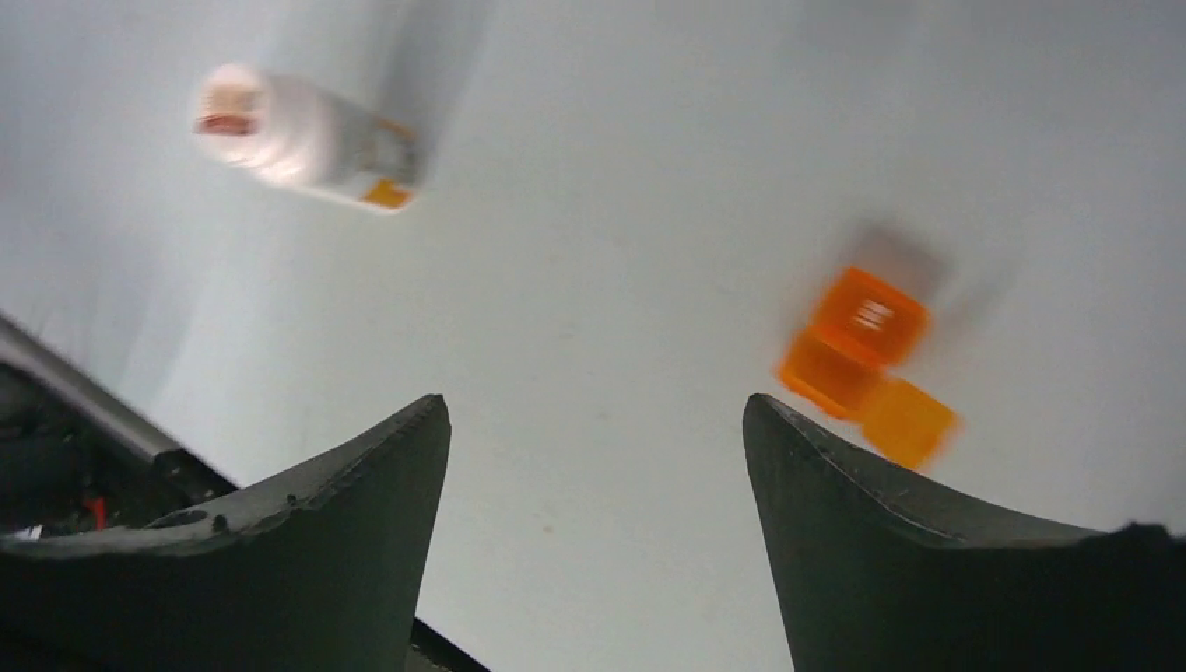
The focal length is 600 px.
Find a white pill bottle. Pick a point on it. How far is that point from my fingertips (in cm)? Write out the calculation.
Where the fingertips would meet: pixel (595, 408), depth ≈ 14.9 cm
White pill bottle: pixel (277, 126), depth ≈ 24.2 cm
Ahead = object depth - fingertip depth = 24.2 - 14.9 = 9.3 cm
Right of the fingertips ≈ -12.9 cm
Down from the fingertips ≈ -10.3 cm
Distance = √(ahead² + right² + down²) = √(9.3² + (-12.9)² + (-10.3)²) = 18.9 cm
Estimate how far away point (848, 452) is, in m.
0.103
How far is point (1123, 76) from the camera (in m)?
0.239
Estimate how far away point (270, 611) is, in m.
0.068
